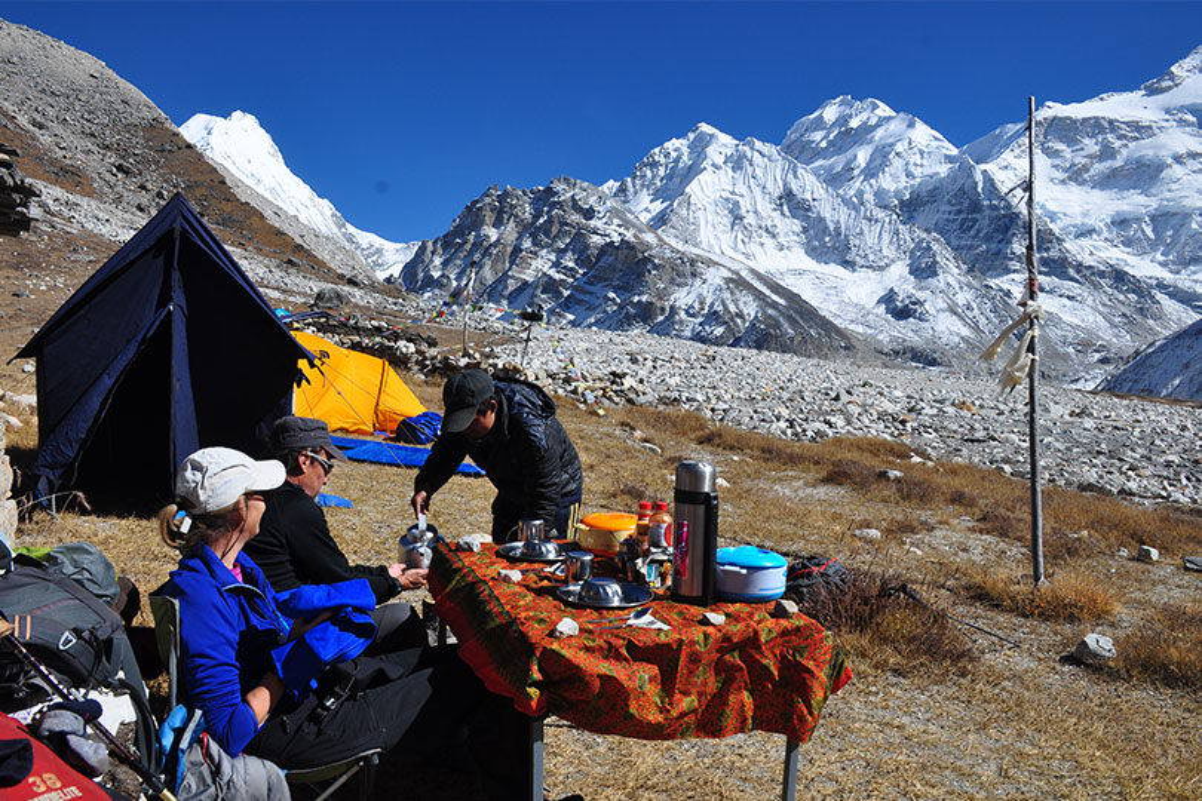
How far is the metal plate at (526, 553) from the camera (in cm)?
334.2
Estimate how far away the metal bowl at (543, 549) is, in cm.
330.9
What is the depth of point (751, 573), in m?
2.826
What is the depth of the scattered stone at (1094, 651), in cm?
579.7
